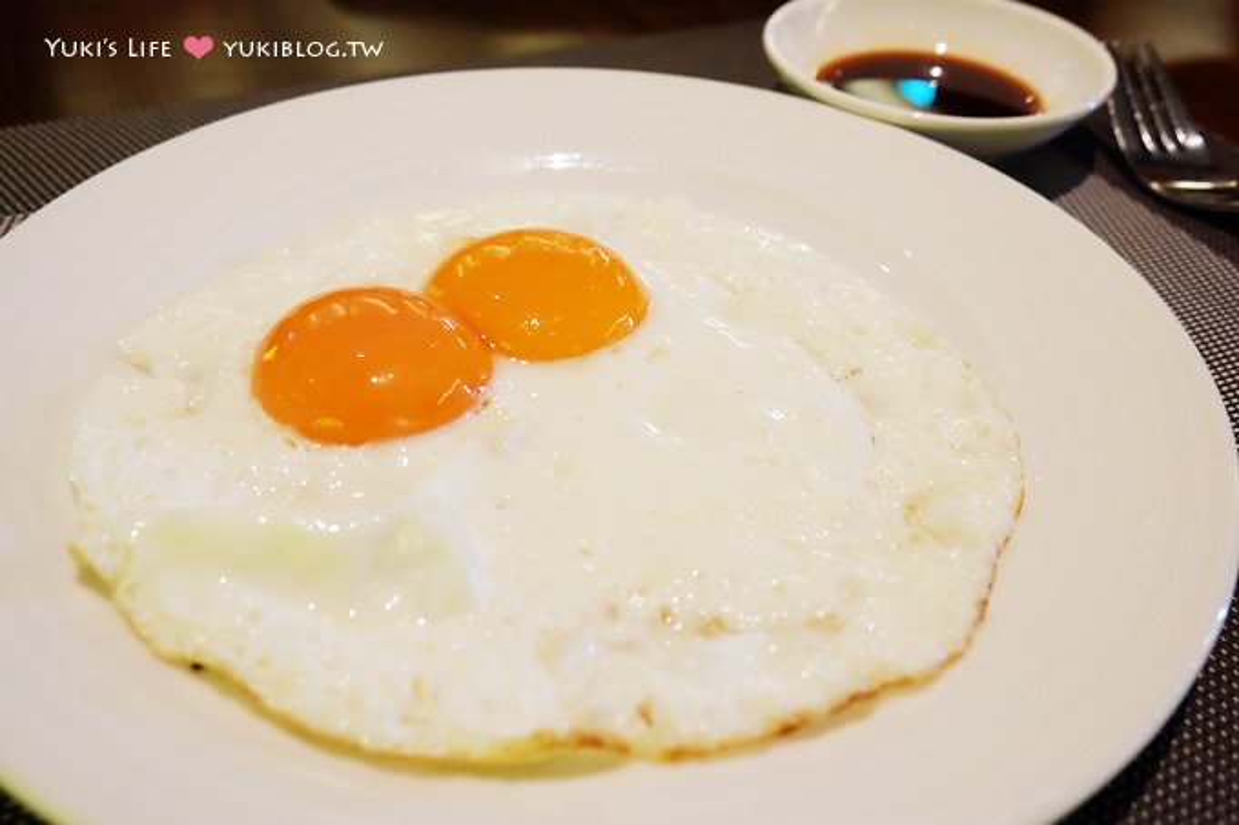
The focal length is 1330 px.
Prompt: distance from the metal fork @ 1165,135 to the egg yolk @ 368,366? Use a full sentence.
Response: Taking depth into account, the metal fork @ 1165,135 and the egg yolk @ 368,366 are 0.213 m apart.

Prompt: Tell me which of the fried egg @ 552,492 and the metal fork @ 1165,135 is more distant from the lens. Use a full sentence.
Response: Comparing how far the fried egg @ 552,492 and the metal fork @ 1165,135 are from the camera, the farther is the metal fork.

Prompt: Of the dark soy sauce @ 931,84 and the egg yolk @ 368,366, which sits deeper in the scene? Use a full sentence.
Response: Given the dark soy sauce @ 931,84 and the egg yolk @ 368,366, the farther one from the lens is the dark soy sauce.

Prompt: camera to pixel 359,467 distance pls
Tell me briefly.
Response: The range from the camera to pixel 359,467 is 0.232 m.

